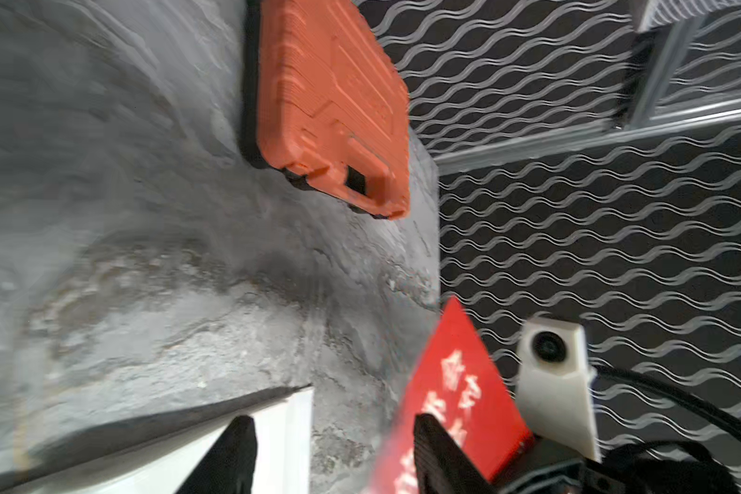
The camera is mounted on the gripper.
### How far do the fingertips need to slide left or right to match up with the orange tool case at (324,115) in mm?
I'd say 12 mm to the left.

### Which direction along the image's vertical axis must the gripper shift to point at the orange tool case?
Up from the camera's view.

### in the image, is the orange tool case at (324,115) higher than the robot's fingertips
Yes.

